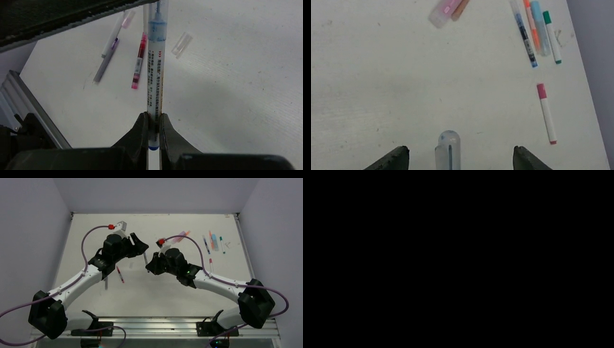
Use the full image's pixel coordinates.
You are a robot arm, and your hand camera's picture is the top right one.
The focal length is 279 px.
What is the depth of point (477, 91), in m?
0.45
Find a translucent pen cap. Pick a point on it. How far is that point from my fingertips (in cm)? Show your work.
Where the fingertips would meet: at (464, 151), depth ≈ 14.8 cm
Translucent pen cap: at (448, 160), depth ≈ 15.1 cm
Ahead = object depth - fingertip depth = 15.1 - 14.8 = 0.3 cm
Right of the fingertips ≈ -0.9 cm
Down from the fingertips ≈ 0.5 cm
Distance = √(ahead² + right² + down²) = √(0.3² + (-0.9)² + 0.5²) = 1.1 cm
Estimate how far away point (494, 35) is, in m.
0.50
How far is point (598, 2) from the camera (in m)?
0.71
